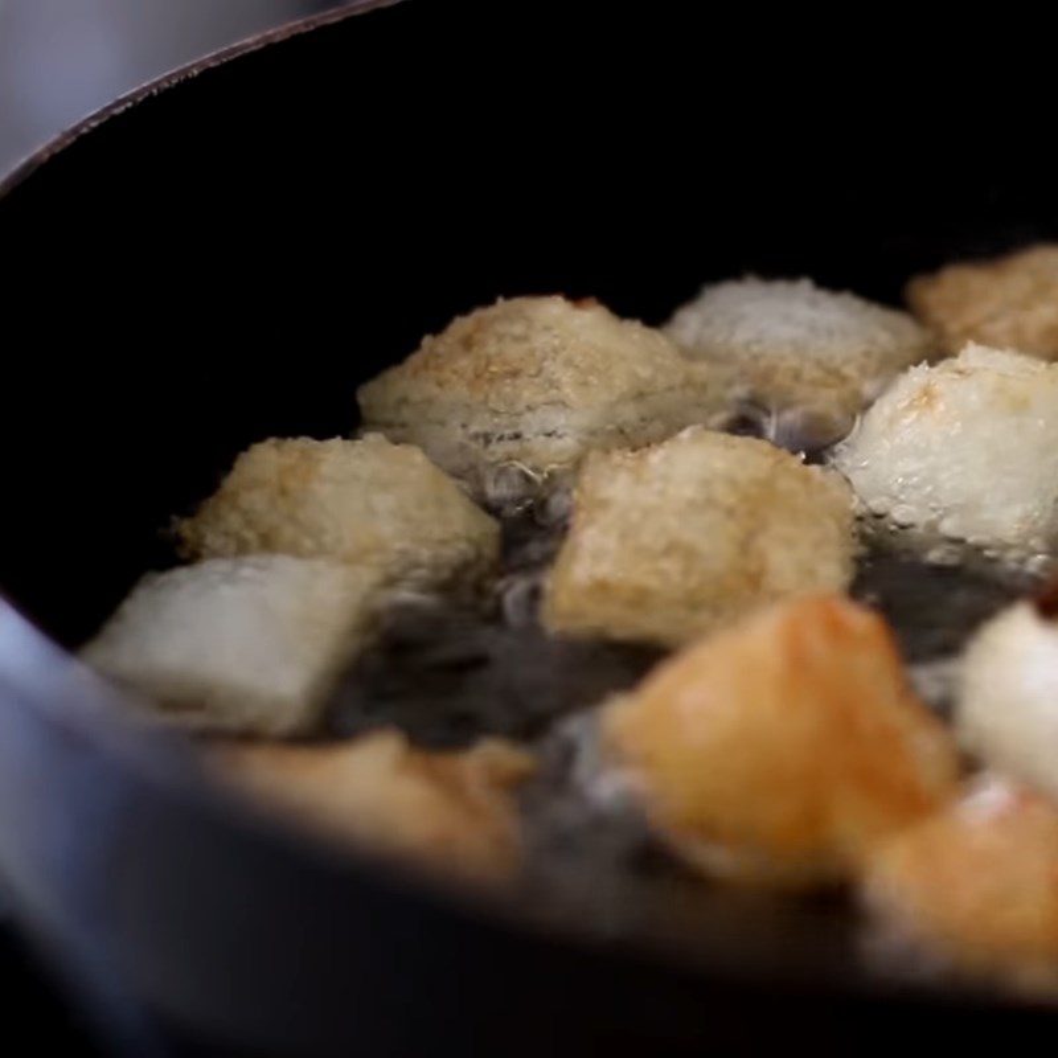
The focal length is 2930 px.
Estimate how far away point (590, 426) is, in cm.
55.7
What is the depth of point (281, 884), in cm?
37.7
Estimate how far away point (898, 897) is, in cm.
42.2
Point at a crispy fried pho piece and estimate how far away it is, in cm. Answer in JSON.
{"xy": [783, 746], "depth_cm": 42.3}
